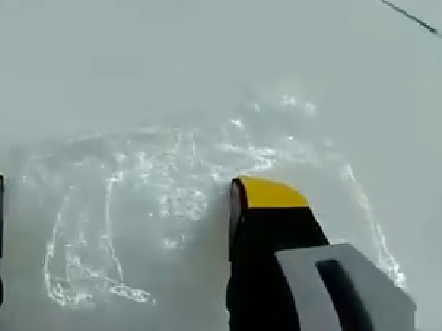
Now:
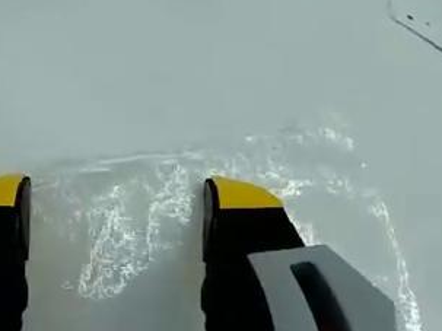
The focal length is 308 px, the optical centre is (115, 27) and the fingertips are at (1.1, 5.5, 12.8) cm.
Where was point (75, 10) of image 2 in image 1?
out of view
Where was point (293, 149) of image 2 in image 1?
[252, 118]
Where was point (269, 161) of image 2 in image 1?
[224, 131]
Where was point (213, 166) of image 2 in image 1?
[168, 141]
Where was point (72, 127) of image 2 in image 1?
[41, 113]
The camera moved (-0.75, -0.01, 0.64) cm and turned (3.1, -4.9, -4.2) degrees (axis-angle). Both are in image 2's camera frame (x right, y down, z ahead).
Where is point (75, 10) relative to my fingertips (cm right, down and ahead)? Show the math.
Same point in image 1: out of view, so can't triangulate
Estimated depth ≈ 23.6 cm
Right of the camera = (x - centre x) * depth / focal length = (75 - 115) * 23.6 / 308 = -3.1 cm
Down from the camera = (y - centre y) * depth / focal length = (10 - 27) * 23.6 / 308 = -1.3 cm
Offset = (right, down, depth) - fingertips = (-3.1, -1.3, 23.6) - (1.1, 5.5, 12.8) = (-4.2, -6.8, 10.8) cm
Between the fingers? no
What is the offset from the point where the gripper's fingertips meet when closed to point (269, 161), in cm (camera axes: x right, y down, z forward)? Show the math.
Same point in image 1: (224, 131)
Lens distortion: too large to triangulate
Estimated depth ≈ 13.3 cm
Right of the camera ≈ 7.8 cm
Down from the camera ≈ 6.9 cm
Offset = (right, down, depth) - fingertips = (7.8, 6.9, 13.3) - (1.1, 5.5, 12.8) = (6.7, 1.4, 0.5) cm
Between the fingers? no
